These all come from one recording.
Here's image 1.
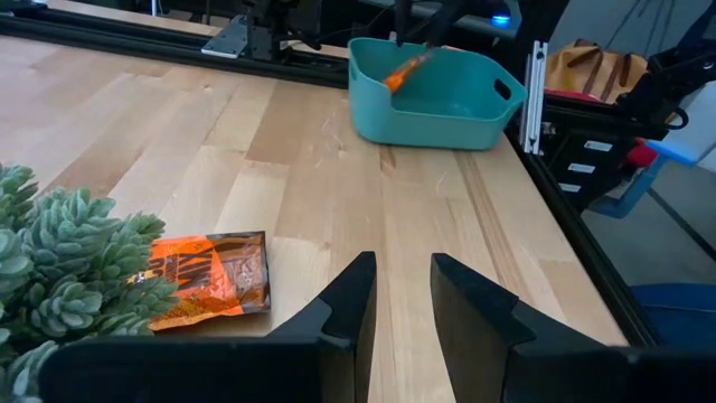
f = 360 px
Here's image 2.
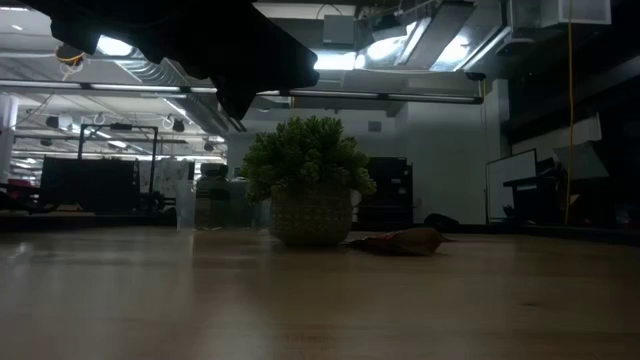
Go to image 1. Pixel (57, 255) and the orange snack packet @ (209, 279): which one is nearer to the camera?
pixel (57, 255)

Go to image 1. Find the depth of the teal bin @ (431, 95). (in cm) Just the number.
52.4

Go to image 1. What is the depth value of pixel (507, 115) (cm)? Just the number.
41.6

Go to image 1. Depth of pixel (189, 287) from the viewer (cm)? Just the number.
23.1

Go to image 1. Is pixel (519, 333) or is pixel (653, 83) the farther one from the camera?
pixel (653, 83)

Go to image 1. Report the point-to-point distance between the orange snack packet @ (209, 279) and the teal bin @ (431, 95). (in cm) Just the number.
40.8

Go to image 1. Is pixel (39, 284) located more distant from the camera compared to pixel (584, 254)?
no

